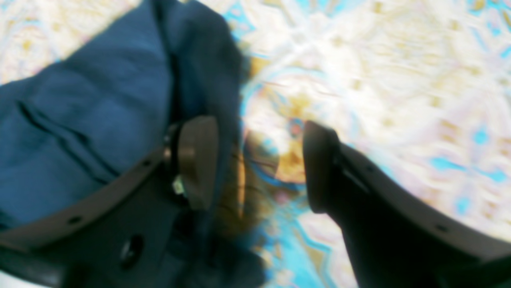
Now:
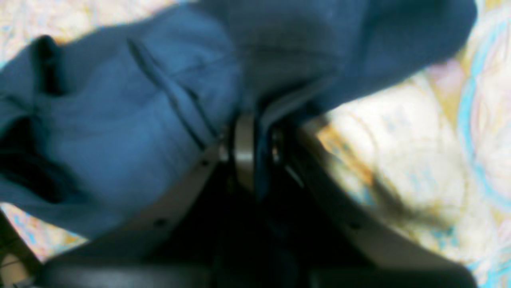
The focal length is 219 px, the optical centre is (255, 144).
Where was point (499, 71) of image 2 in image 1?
[260, 98]
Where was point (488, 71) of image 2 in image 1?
[254, 98]
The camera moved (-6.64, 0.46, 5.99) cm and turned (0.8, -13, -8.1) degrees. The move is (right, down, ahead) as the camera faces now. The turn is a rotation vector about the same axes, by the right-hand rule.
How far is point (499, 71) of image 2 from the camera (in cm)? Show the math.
Same point in image 1: (260, 98)
Lens distortion: too large to triangulate
Depth by eye ≈ 9.7 cm
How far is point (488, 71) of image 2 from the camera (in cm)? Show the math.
Same point in image 1: (254, 98)
Lens distortion: small
Without the rotation = (254, 98) rotated by (-0.8, 13, 8.1) degrees = (311, 104)
Shift in x = 311 - 488 = -177 px
Pixels from centre = 311 - 255 = 56 px
Depth = (focal length * move right - pixels from centre * move ahead) / shift = (219 * (-6.64) - 56 * 5.99) / (-177) = (-1454.16 - 335.44) / (-177) = -1789.6 / (-177) = 10.1 cm
